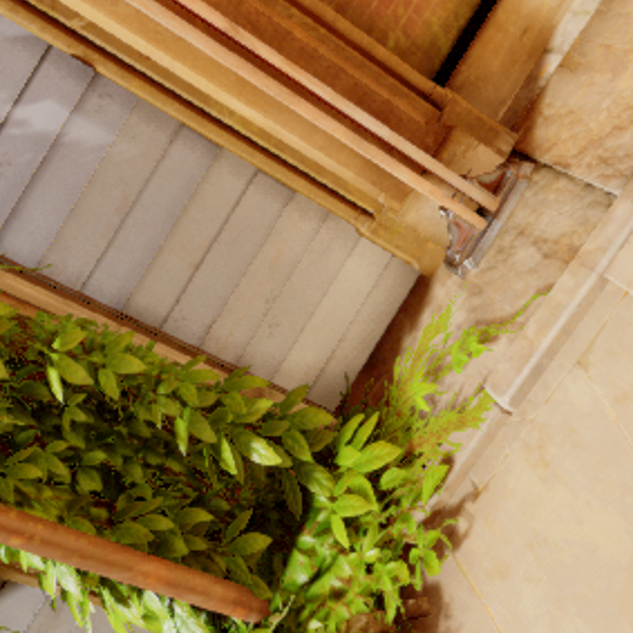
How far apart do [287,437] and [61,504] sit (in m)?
1.29

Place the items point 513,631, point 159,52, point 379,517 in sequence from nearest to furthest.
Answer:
point 513,631
point 159,52
point 379,517

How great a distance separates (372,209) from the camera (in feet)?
14.7

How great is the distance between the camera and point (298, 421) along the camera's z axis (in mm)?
4481

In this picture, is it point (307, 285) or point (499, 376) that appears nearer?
point (499, 376)

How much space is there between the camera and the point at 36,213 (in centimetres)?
399

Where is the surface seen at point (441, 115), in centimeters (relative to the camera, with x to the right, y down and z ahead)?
(79, -129, 437)

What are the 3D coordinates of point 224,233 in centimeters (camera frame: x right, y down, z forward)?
(-57, -54, 438)

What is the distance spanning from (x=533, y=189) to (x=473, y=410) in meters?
1.39

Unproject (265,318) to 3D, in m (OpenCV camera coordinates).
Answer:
(-0.33, -0.02, 4.68)

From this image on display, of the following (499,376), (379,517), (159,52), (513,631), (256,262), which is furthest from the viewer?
(256,262)

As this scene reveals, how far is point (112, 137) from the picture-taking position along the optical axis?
3.95 metres

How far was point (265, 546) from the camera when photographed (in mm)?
4305

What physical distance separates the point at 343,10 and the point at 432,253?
1684mm

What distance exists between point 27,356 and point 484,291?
2586mm

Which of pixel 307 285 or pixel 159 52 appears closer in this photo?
pixel 159 52

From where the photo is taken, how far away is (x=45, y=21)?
3528mm

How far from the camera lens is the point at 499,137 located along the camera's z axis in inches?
180

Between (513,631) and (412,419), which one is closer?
(513,631)

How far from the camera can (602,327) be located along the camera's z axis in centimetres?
356

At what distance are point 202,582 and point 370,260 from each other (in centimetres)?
212

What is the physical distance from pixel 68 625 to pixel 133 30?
3.82 m

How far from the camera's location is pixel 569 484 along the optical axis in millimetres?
3399
